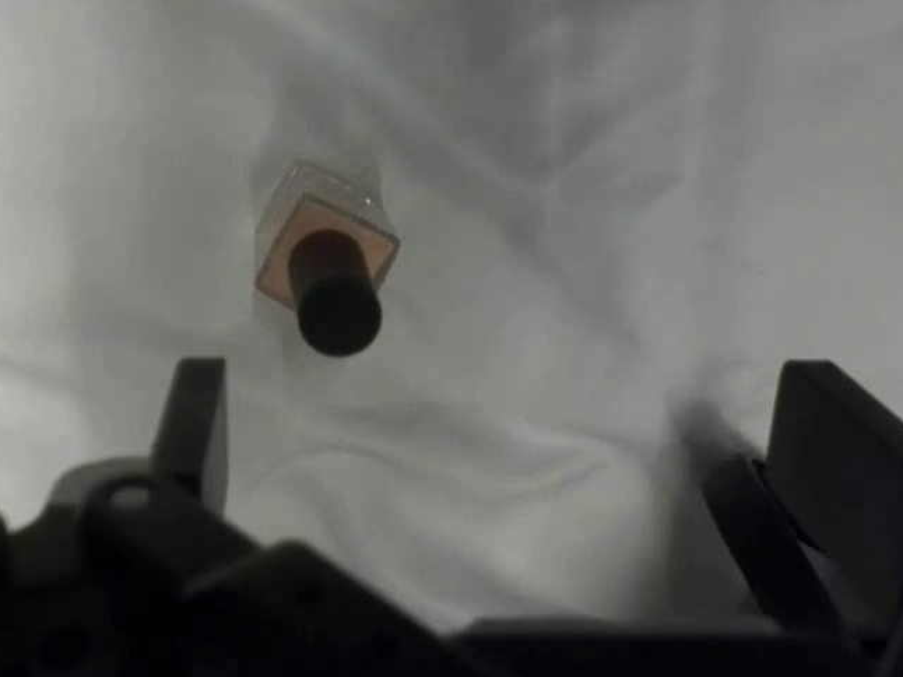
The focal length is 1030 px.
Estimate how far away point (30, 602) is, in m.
0.110
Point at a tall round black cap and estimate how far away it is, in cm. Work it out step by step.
Pixel: (326, 263)
Edges: (295, 304), (370, 283)
Span in the image = sqrt((370 - 295)^2 + (304 - 283)^2) = 78 px
Physical span: about 1.6 cm
Depth = focal length * physical span / span in the image = 1030 * 1.6 / 78 = 21.1 cm
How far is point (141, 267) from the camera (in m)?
0.280
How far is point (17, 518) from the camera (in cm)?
29.8
